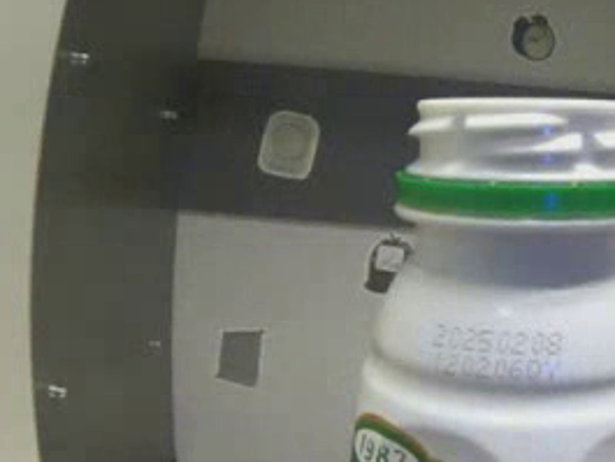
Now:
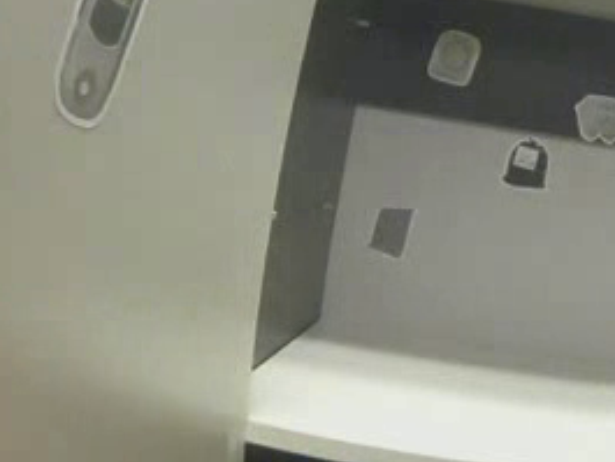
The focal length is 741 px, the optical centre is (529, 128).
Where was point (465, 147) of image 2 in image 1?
[314, 251]
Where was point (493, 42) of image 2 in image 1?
[333, 122]
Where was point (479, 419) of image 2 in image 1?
out of view
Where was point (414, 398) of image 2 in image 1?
out of view
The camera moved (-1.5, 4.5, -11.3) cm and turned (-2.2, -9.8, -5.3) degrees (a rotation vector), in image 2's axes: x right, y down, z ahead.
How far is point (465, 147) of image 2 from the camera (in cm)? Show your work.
Same point in image 1: (314, 251)
Lens distortion: too large to triangulate
Depth ≈ 60.9 cm
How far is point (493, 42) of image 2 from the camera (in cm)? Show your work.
Same point in image 1: (333, 122)
Lens distortion: too large to triangulate
Depth ≈ 61.4 cm
